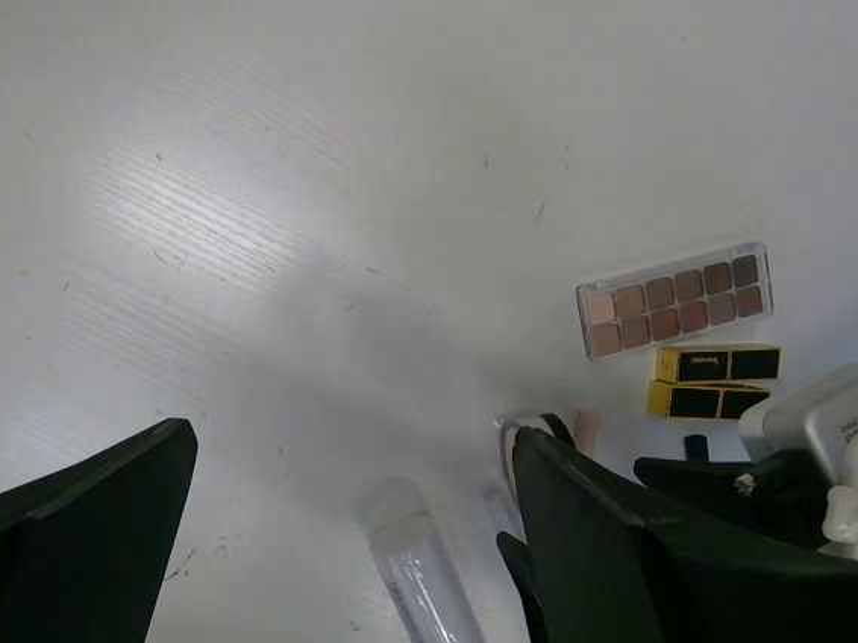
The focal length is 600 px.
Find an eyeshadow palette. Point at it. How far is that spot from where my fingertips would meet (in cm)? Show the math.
Where the fingertips would meet: pixel (350, 436), depth ≈ 14.9 cm
Eyeshadow palette: pixel (652, 307), depth ≈ 38.7 cm
Ahead = object depth − fingertip depth = 38.7 − 14.9 = 23.8 cm
Right of the fingertips ≈ 18.8 cm
Down from the fingertips ≈ -5.7 cm
Total distance = √(ahead² + right² + down²) = √(23.8² + 18.8² + (-5.7)²) = 30.9 cm
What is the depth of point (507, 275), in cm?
37.5
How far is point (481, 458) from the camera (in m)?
0.39
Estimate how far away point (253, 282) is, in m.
0.36
